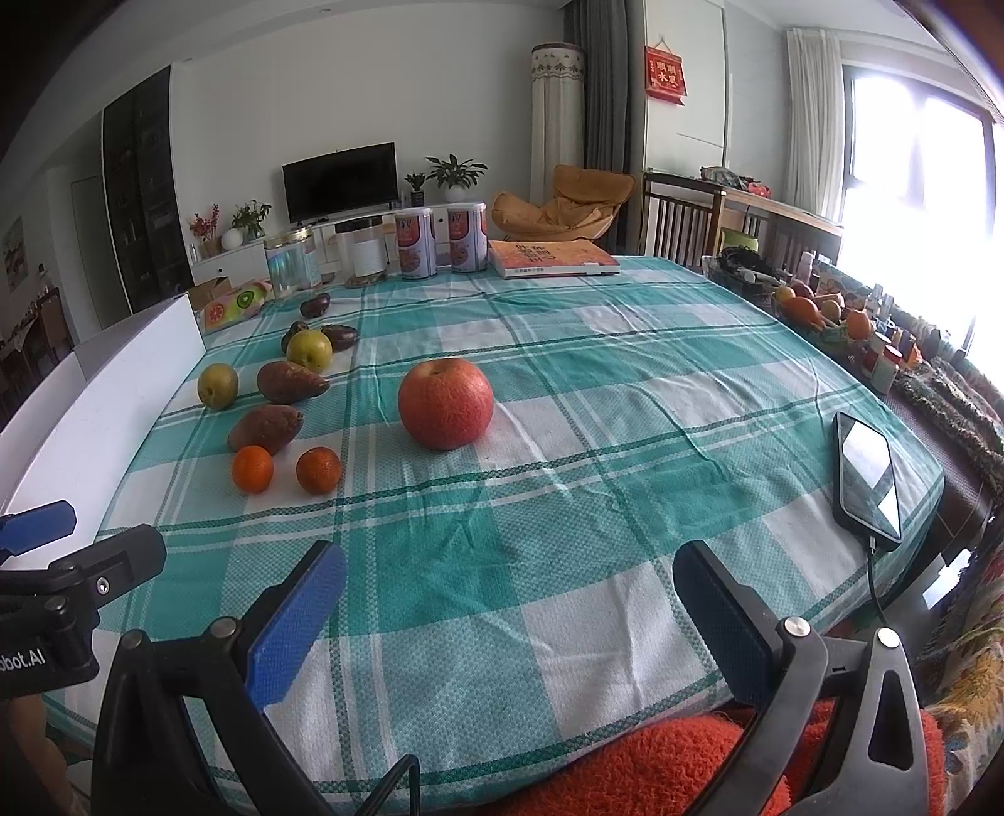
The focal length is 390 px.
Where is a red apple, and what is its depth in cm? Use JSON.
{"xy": [446, 404], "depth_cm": 24.8}
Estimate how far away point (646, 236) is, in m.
2.136
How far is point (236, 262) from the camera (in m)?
2.175
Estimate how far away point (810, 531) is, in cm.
20.2
